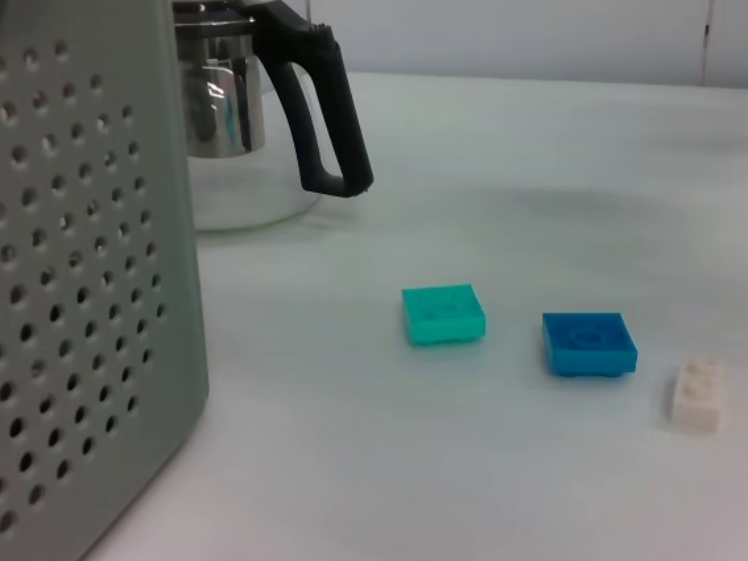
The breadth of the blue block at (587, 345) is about 33 millimeters.
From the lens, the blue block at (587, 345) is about 312 millimeters away.
